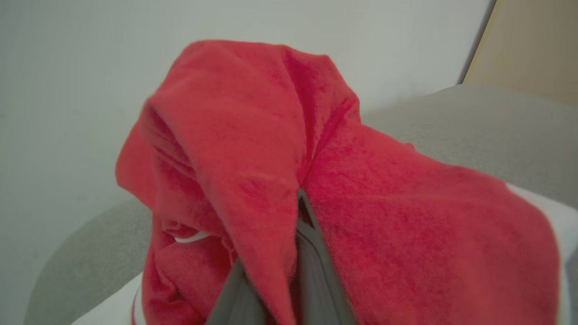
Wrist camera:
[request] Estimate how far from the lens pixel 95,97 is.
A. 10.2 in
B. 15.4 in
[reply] A
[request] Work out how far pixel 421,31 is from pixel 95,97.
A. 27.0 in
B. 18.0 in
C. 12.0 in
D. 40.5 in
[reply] A
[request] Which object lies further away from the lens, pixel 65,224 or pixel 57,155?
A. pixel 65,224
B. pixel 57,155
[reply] A
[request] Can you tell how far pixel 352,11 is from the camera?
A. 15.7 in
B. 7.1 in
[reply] A
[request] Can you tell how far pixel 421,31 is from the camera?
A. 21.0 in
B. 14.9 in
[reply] A
